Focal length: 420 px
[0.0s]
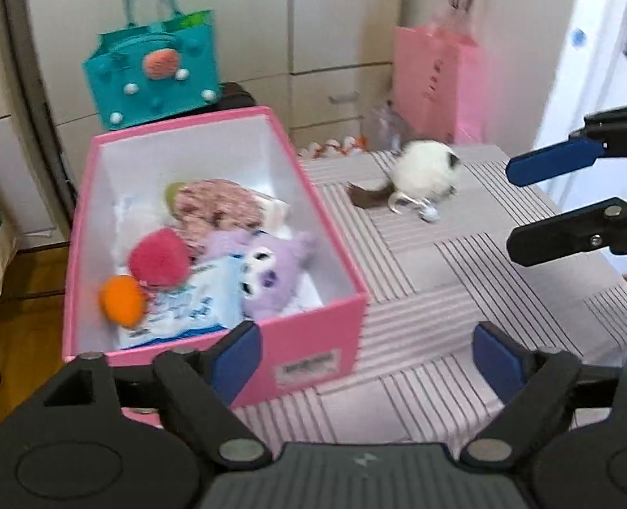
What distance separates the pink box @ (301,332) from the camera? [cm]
27.2 centimeters
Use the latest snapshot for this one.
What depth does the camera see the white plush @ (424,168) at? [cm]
47.6 centimeters
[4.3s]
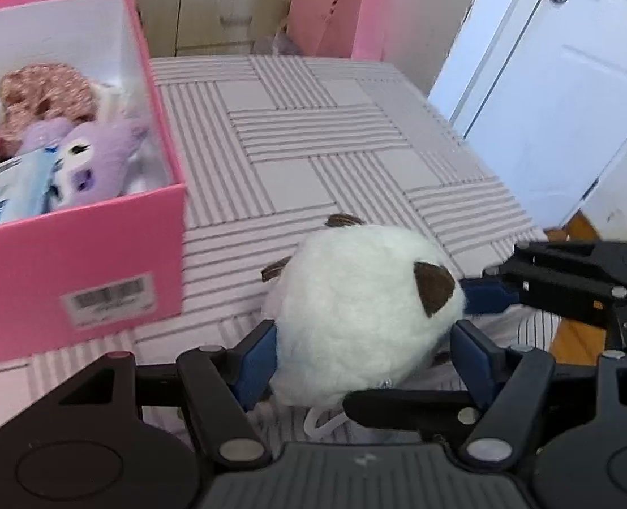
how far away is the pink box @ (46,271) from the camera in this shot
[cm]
16.3 centimeters
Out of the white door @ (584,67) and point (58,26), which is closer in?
point (58,26)
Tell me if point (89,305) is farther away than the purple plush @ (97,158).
no
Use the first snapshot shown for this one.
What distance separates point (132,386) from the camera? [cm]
8.9 centimeters
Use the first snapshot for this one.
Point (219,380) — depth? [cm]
11.5 centimeters
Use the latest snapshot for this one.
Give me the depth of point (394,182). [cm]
38.7 centimeters
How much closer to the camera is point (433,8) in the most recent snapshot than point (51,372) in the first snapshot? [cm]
35.5 centimeters
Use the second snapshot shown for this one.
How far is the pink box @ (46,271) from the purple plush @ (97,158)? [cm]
11.3 centimeters
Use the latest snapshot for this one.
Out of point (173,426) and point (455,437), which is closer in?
point (455,437)
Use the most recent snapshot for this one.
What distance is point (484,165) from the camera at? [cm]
44.9 centimeters
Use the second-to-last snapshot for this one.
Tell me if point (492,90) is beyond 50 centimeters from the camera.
yes
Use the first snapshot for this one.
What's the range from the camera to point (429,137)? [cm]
101.1 centimeters
